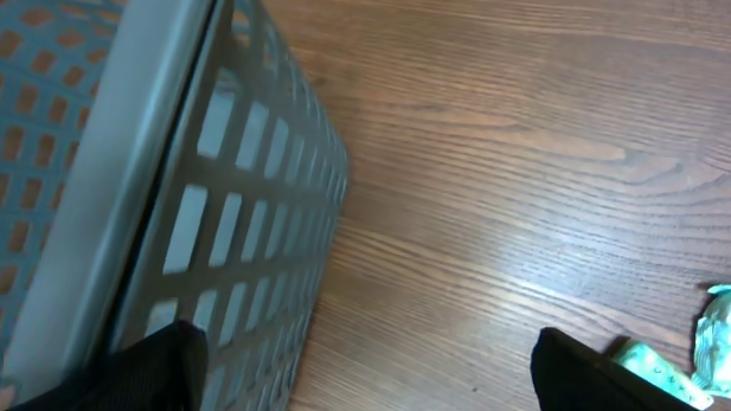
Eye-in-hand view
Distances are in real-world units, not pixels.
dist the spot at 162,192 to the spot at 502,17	13.1 inches
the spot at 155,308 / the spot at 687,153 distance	14.2 inches
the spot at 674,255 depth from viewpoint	11.2 inches
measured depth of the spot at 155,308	3.9 inches
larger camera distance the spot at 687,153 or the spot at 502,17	the spot at 502,17
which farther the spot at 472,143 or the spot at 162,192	the spot at 472,143
